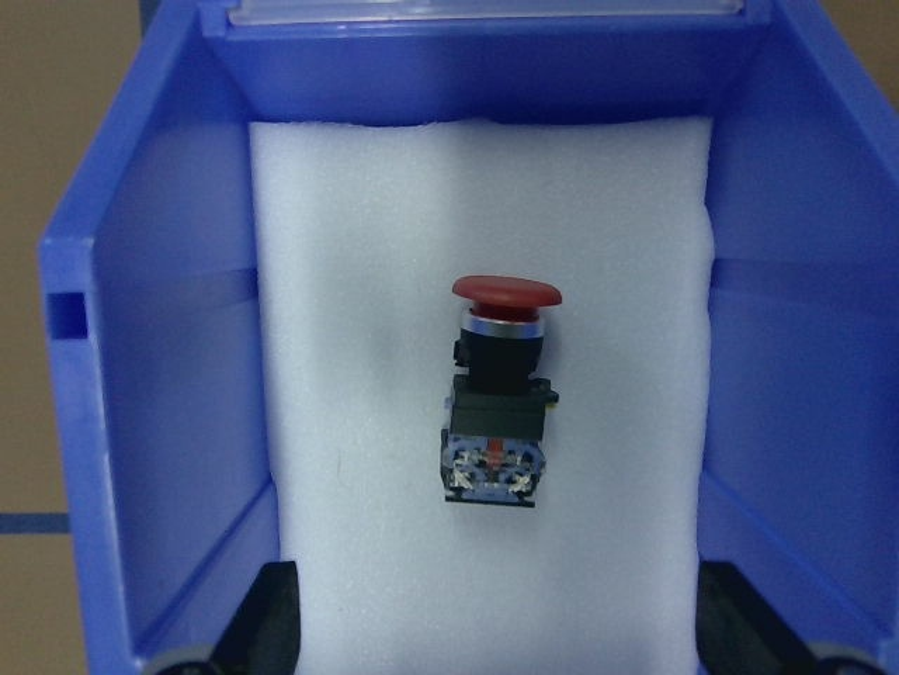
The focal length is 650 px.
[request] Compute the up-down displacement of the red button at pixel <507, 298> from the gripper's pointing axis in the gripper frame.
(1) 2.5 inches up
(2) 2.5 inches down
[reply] (1)
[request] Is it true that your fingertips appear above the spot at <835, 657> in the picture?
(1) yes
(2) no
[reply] (1)
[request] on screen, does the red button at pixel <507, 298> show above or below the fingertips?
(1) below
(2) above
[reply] (2)
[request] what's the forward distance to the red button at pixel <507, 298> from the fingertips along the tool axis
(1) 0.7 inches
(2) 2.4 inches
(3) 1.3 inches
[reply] (2)
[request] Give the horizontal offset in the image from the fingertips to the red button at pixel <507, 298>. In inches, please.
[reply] 0.2 inches right
